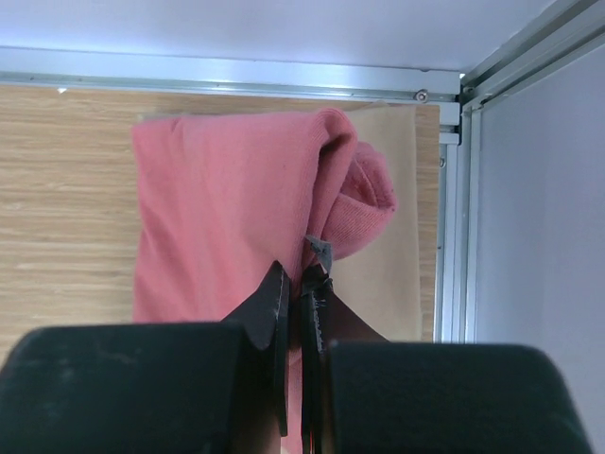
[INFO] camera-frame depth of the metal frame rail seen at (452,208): 35.1 centimeters.
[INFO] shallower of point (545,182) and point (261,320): Point (261,320).
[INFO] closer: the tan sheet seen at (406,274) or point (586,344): Point (586,344).
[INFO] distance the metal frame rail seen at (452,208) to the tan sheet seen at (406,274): 9.5 centimeters.
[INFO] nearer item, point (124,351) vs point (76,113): Point (124,351).
